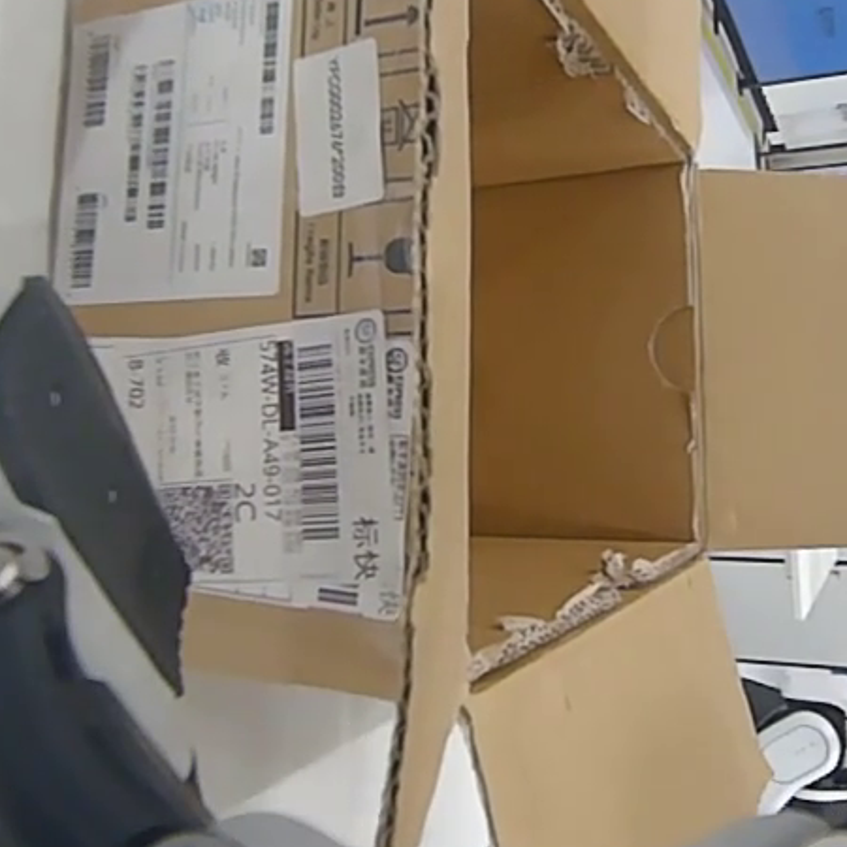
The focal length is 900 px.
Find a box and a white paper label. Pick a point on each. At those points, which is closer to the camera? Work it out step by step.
Box: at (554, 375), depth ≈ 54.1 cm
White paper label: at (170, 202), depth ≈ 28.5 cm
Comparison: 28.5 < 54.1
Answer: white paper label
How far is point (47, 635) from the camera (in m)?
0.070
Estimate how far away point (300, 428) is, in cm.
25.5
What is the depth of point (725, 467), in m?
0.488
